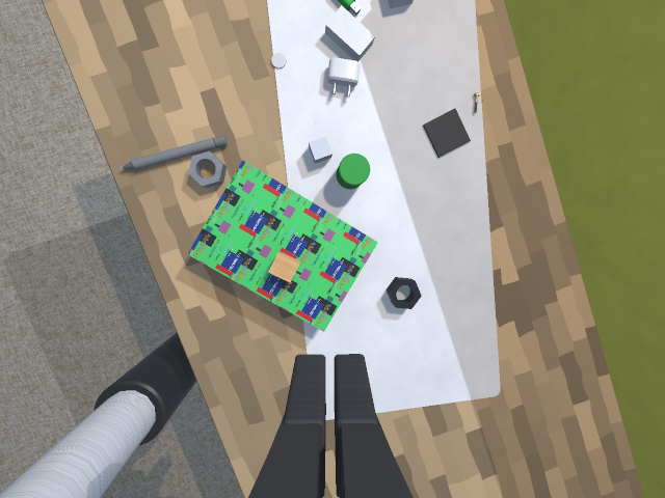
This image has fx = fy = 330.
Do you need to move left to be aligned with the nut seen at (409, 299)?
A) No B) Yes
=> A) No
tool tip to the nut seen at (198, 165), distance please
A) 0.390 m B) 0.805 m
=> A) 0.390 m
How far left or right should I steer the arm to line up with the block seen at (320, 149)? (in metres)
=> 0.011 m to the left
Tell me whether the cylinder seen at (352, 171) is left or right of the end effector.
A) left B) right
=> B) right
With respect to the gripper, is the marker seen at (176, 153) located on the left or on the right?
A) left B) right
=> A) left
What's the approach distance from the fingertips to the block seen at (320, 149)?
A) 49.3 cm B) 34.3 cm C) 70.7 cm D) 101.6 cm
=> B) 34.3 cm
